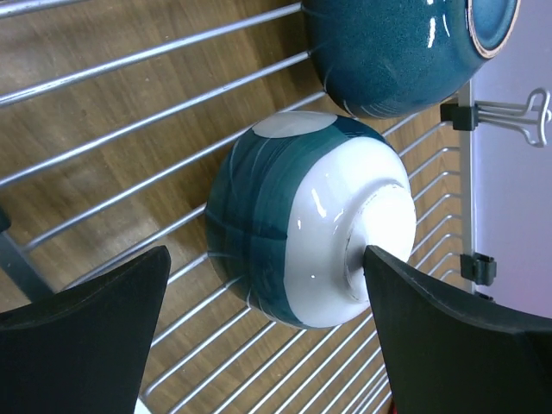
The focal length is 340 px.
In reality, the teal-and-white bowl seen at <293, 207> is 0.099 meters wide.
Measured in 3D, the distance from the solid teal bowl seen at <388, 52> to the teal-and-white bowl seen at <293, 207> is 0.091 meters.
